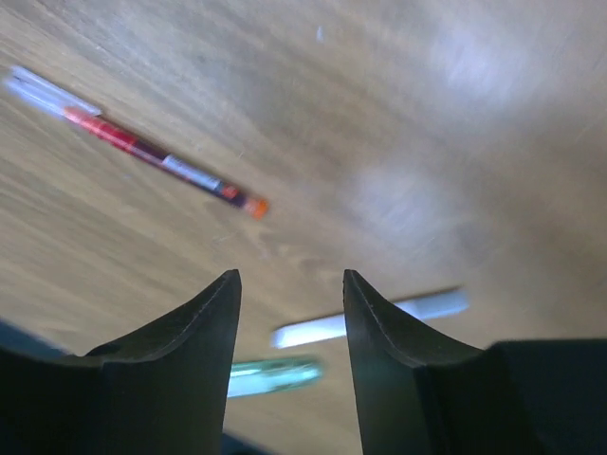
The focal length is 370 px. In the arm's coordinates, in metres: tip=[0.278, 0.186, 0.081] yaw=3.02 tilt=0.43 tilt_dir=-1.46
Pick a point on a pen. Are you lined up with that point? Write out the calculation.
Pen: pixel (28, 85)
Where the gripper would land: (307, 212)
Gap right in the picture: about -0.140 m
Gap up in the picture: about 0.068 m
Picture right, in the arm's axes = (cos(yaw), sin(yaw)) = (cos(3.02), sin(3.02)) = (-0.993, 0.121)
Picture up, in the arm's axes = (-sin(yaw), cos(yaw)) = (-0.121, -0.993)
Move = gap right * picture right + gap up * picture up = -0.140 * (-0.993, 0.121) + 0.068 * (-0.121, -0.993) = (0.131, -0.084) m
Target = tip + move = (0.278, 0.186) + (0.131, -0.084) = (0.409, 0.102) m
Length of the move = sqrt(0.131^2 + (-0.084)^2) = 0.156 m
Lined up (within 0.02 m)? 0.156 >= 0.02, so no
